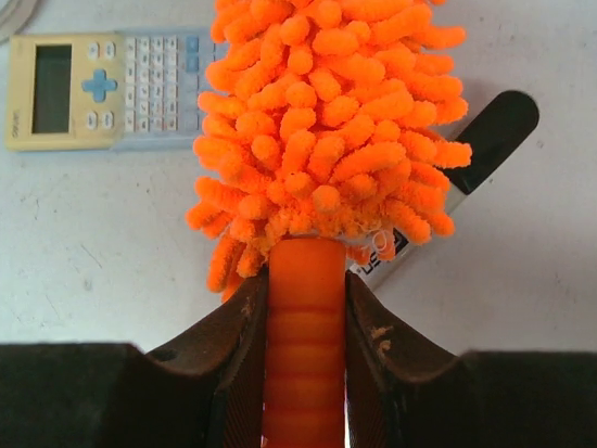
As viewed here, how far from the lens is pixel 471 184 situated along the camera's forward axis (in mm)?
225

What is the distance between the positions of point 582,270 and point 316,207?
0.775 ft

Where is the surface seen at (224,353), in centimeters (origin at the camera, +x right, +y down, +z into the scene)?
(-1.4, 2.4, 7.9)

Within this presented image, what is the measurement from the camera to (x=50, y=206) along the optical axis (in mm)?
278

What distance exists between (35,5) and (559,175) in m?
0.37

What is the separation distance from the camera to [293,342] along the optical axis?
11.9cm

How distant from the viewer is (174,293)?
0.885 feet

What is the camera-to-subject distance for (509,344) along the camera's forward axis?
264 millimetres

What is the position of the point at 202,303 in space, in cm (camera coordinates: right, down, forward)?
(-6.0, 4.9, 26.9)

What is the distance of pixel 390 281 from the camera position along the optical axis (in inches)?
10.63

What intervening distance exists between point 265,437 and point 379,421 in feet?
0.20

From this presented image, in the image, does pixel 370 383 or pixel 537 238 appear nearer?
pixel 370 383

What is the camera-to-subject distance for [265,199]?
127 mm

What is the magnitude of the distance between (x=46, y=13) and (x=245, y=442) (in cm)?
32.5

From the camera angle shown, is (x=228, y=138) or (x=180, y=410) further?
(x=228, y=138)

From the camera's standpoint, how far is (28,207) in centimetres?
27.8

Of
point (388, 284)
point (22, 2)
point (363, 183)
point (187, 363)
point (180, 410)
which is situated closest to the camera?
point (180, 410)

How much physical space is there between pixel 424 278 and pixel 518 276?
0.06 metres

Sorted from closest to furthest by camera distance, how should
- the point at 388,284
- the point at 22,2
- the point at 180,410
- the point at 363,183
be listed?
the point at 180,410, the point at 363,183, the point at 388,284, the point at 22,2

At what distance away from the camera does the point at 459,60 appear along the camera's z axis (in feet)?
0.96

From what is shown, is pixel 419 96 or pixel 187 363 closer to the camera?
pixel 187 363

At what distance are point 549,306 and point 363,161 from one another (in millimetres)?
216

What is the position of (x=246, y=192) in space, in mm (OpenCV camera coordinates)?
(-15, -9, 130)
